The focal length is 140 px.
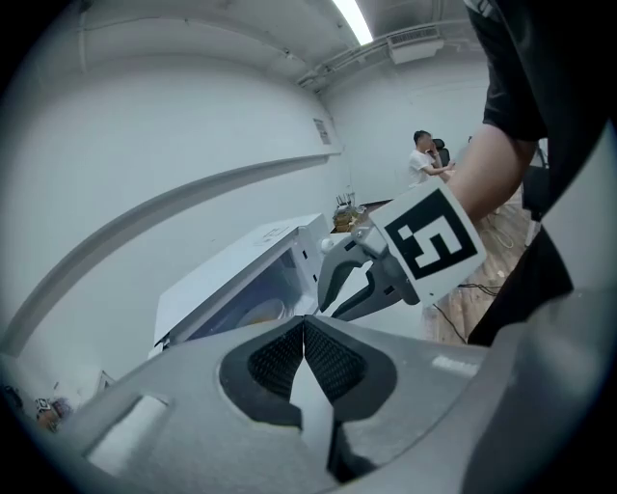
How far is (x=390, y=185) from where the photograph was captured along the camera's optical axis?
293.7 centimetres

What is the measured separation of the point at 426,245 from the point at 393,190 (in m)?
3.680

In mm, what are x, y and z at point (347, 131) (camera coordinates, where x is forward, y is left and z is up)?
(2801, -951, 2625)

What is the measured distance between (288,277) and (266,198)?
56.86 inches

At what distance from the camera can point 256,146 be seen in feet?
4.478

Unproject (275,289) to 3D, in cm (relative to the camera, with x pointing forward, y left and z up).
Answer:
(47.9, 10.6, -15.2)

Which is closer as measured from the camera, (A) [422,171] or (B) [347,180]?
(A) [422,171]

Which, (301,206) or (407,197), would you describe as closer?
(407,197)

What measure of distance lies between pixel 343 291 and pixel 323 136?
309.9 cm

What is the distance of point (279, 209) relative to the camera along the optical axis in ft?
5.851

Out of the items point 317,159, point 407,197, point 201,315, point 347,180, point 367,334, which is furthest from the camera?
point 347,180

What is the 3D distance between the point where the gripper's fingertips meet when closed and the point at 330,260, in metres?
0.083

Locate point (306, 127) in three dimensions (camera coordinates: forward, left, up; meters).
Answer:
(2.066, 0.003, 1.980)

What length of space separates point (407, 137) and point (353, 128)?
1.193 metres

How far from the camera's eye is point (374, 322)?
1.053 feet

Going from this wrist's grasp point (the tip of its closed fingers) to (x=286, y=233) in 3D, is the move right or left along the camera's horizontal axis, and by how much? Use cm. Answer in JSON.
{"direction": "left", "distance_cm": 5.3}

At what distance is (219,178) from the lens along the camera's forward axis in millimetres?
1193

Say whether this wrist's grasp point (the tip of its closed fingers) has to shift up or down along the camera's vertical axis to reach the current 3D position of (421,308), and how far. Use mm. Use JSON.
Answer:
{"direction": "down", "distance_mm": 104}

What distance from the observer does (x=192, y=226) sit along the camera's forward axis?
3.379ft

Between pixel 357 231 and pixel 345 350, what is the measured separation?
117 mm

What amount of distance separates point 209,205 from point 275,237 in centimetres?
118.1

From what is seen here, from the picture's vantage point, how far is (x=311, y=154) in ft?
7.012

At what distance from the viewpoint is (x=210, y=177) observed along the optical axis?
1.051 m

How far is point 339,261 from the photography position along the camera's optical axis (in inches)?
6.84

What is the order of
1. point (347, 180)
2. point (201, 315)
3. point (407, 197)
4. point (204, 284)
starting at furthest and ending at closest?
point (347, 180) > point (204, 284) > point (201, 315) > point (407, 197)

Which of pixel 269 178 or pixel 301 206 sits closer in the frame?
pixel 269 178

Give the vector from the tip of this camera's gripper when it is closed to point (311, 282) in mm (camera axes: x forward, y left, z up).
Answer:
(287, -7, -49)
